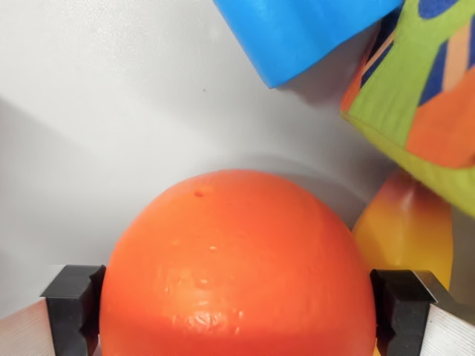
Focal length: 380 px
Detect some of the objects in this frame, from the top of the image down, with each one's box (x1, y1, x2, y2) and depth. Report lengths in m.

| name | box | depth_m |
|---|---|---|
| blue plastic block | [214, 0, 402, 88] | 0.088 |
| colorful patterned fabric item | [341, 0, 475, 216] | 0.072 |
| yellow orange plastic object | [353, 170, 453, 289] | 0.110 |

